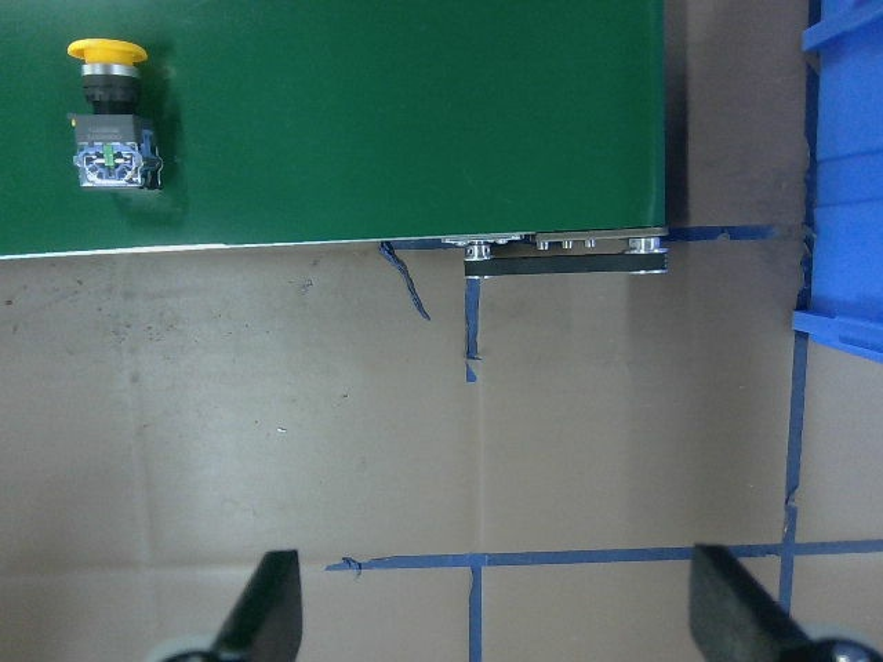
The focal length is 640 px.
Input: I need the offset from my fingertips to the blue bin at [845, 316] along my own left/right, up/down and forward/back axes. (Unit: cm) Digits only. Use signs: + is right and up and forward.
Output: (+24.2, +4.5, +24.9)
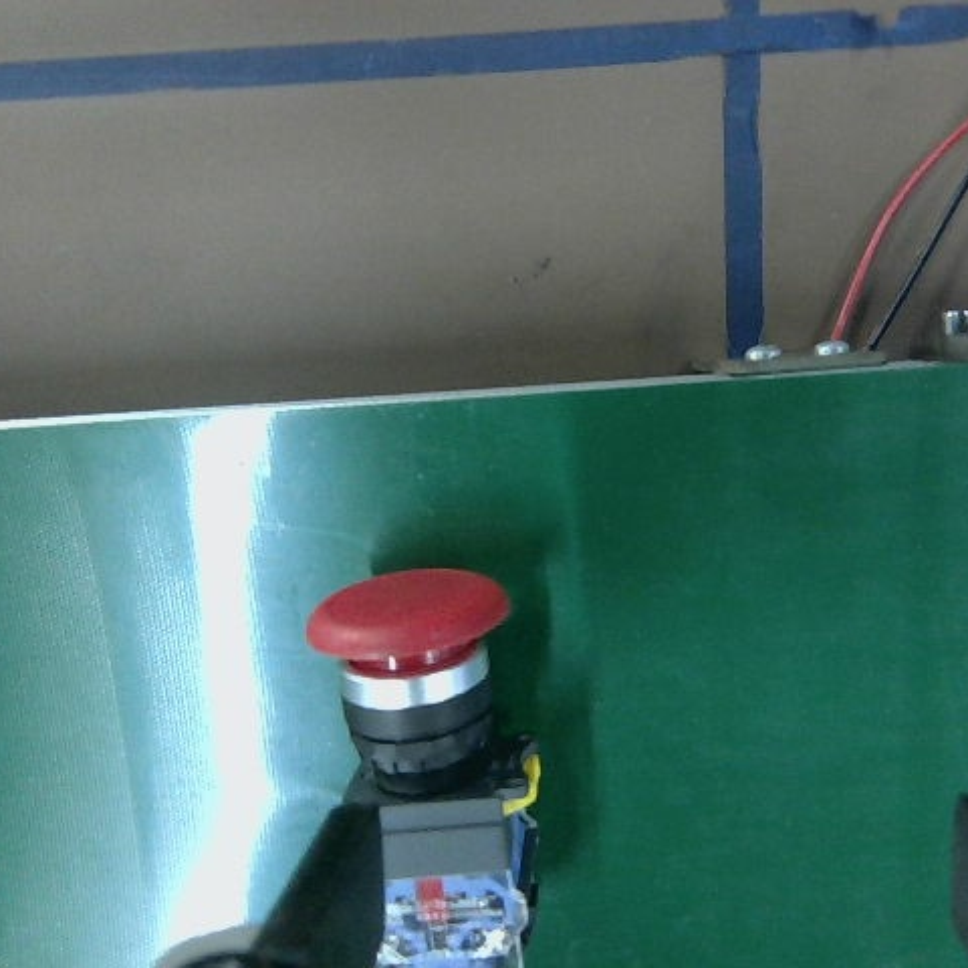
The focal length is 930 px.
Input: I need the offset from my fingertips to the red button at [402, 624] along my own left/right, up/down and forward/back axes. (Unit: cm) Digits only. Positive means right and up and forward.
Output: (-4.9, +3.0, +2.2)
